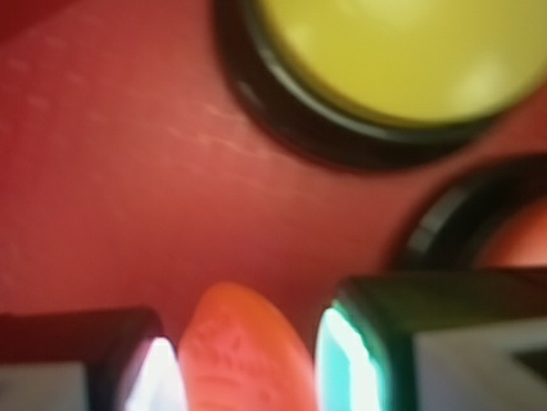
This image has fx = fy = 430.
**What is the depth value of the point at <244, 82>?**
Approx. 4.0 inches

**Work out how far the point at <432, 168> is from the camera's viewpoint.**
Approx. 4.7 inches

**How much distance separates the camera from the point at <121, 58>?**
Approx. 4.2 inches

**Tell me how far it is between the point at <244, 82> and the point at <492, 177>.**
Approx. 2.6 inches

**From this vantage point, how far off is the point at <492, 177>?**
Approx. 4.1 inches

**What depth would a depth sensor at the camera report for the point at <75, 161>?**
Approx. 4.2 inches

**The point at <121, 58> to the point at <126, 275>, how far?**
Approx. 2.3 inches

